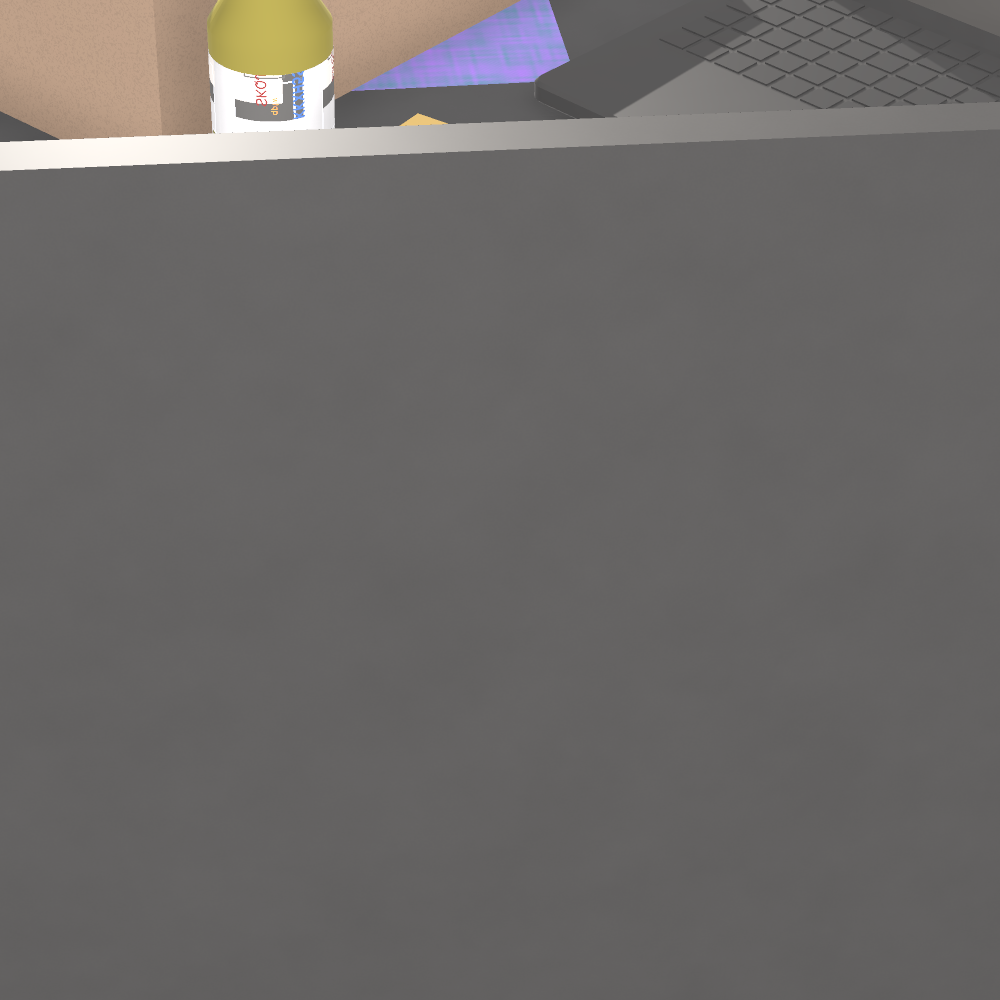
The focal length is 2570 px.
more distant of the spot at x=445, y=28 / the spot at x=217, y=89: spot at x=445, y=28
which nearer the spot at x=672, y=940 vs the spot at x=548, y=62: spot at x=672, y=940
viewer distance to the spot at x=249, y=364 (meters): 0.94
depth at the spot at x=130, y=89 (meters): 1.25
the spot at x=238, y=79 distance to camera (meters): 1.20
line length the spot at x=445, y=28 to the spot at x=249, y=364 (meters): 0.50
